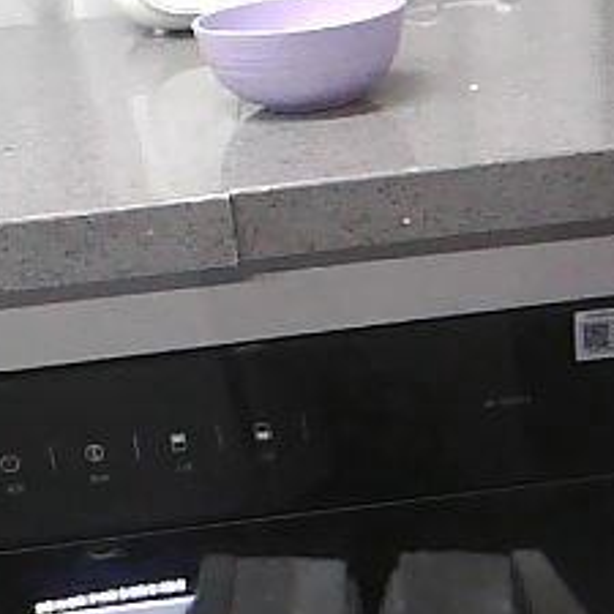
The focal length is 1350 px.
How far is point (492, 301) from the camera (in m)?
0.737
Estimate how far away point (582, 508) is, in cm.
78.7
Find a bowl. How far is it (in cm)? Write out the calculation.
Location: (307, 50)
Opposite edges: (211, 68), (400, 36)
Apparent span = sqrt((400 - 211)**2 + (68 - 36)**2) = 192 px
Actual span ~ 11.6 cm
Depth = focal length * actual span / apparent span = 1350 * 11.6 / 192 = 81.6 cm
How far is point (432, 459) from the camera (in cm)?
77.3
